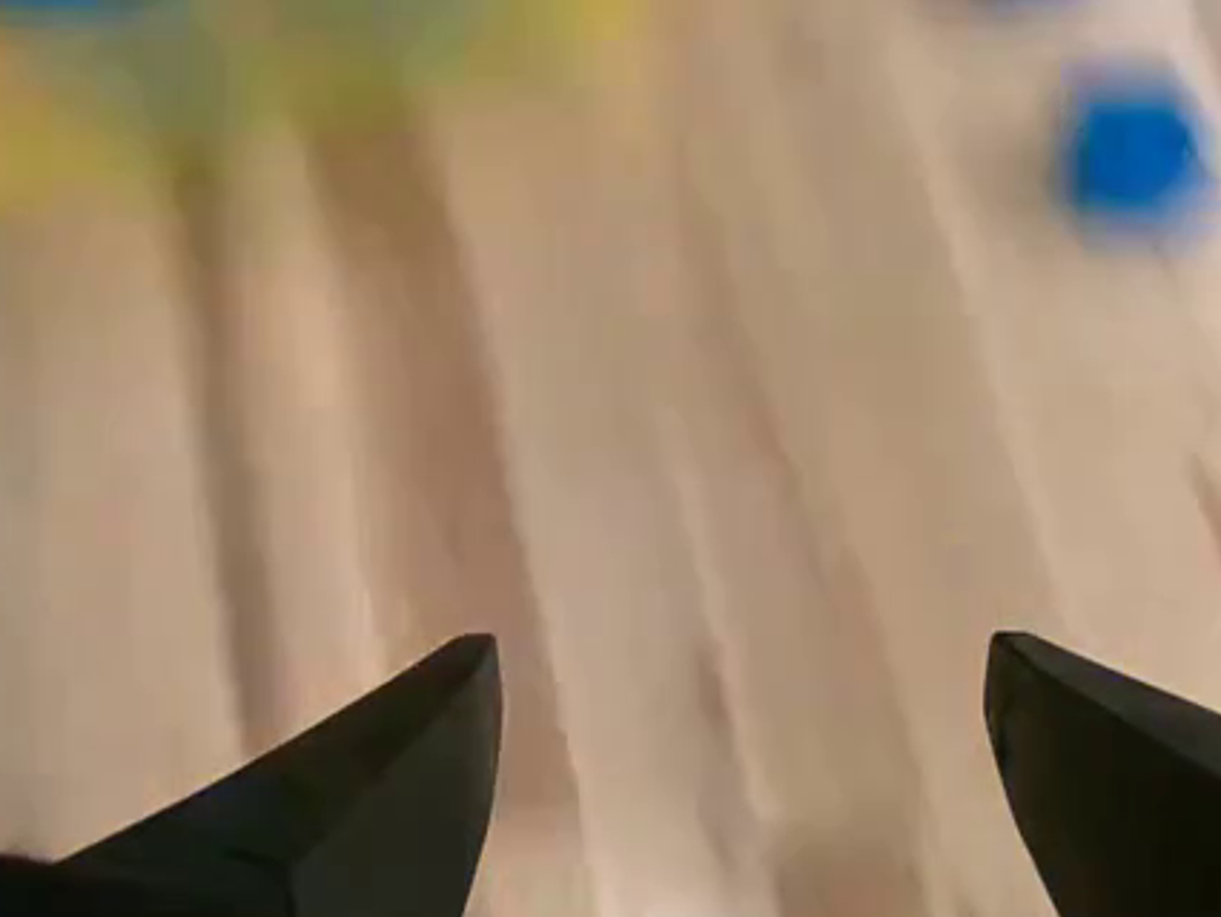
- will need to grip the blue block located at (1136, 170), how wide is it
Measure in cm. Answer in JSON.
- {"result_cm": 3.6}
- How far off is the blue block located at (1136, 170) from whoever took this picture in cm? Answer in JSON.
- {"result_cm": 24.7}
